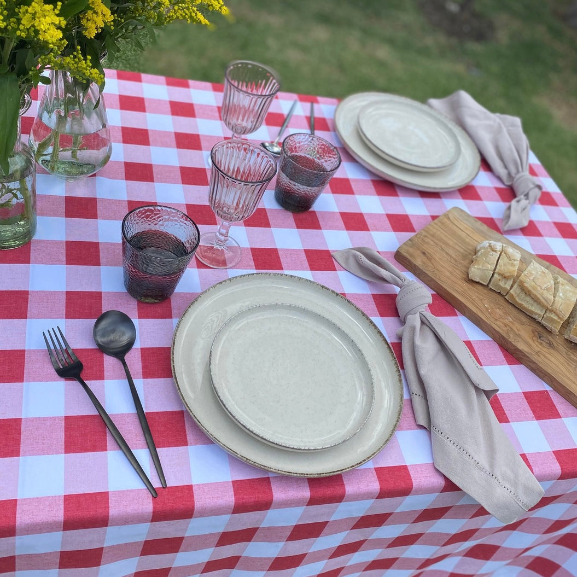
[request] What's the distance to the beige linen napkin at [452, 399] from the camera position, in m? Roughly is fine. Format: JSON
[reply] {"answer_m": 0.97}
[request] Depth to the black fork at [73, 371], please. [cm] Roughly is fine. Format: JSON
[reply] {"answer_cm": 89}
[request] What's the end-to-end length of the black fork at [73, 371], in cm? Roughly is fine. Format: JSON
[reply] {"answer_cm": 20}
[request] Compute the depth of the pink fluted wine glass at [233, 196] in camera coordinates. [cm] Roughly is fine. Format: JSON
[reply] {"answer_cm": 100}
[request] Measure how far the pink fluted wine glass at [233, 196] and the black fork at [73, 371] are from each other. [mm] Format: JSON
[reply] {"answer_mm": 262}
